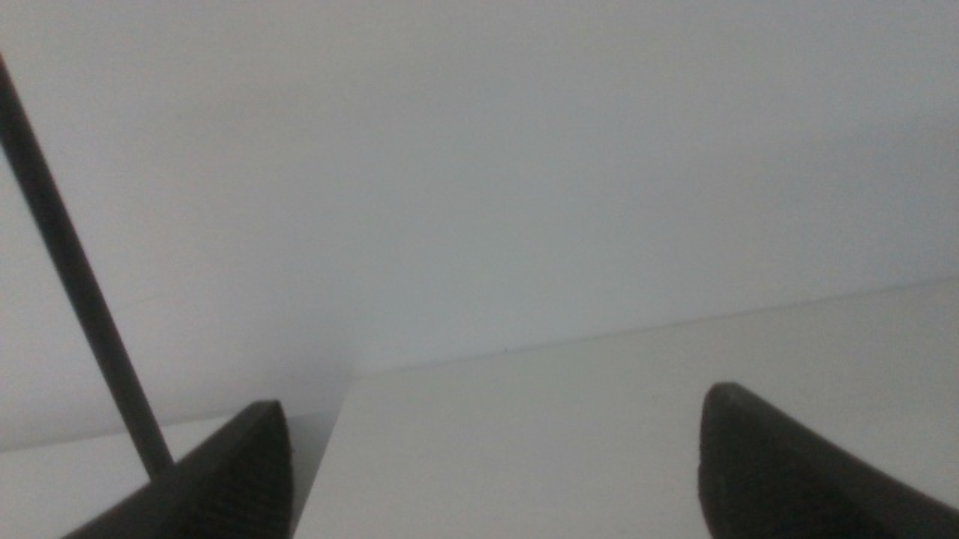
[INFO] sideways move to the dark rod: left 266mm
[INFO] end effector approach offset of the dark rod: 294mm
